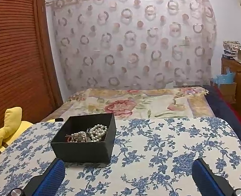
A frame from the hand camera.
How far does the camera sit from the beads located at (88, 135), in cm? Maybe 38.5 cm.
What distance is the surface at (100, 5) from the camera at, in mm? Around 1911 mm.
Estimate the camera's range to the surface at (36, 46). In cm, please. The depth is 120.5 cm.
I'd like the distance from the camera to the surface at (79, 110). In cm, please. Roughly 124.2 cm from the viewpoint.
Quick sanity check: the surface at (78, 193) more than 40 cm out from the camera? no
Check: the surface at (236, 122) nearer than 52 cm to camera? no
